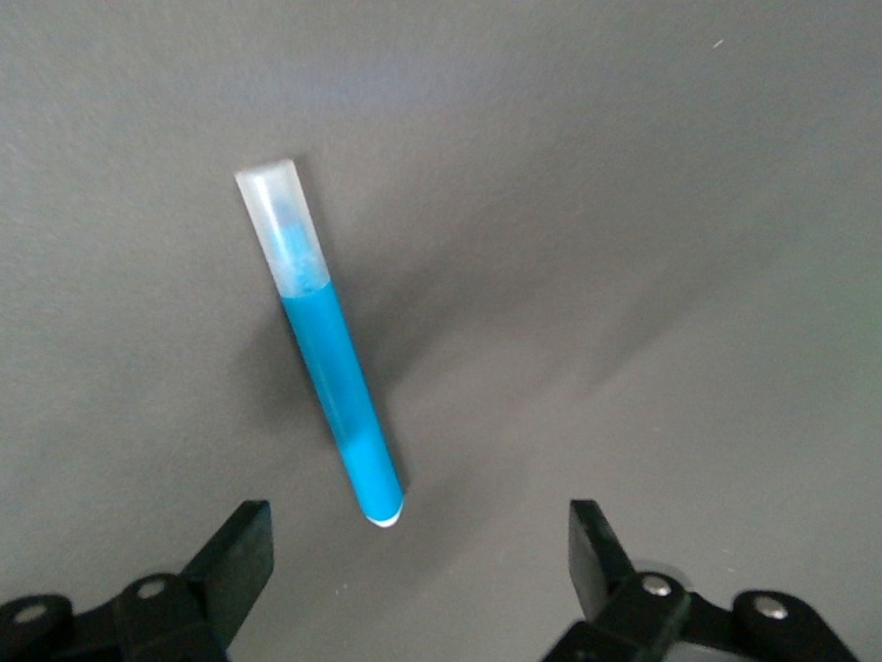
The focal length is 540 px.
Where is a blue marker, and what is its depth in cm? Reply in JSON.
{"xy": [270, 189], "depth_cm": 14.5}
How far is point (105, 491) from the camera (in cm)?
17.4
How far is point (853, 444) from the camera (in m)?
0.291
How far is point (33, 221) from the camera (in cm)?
13.5
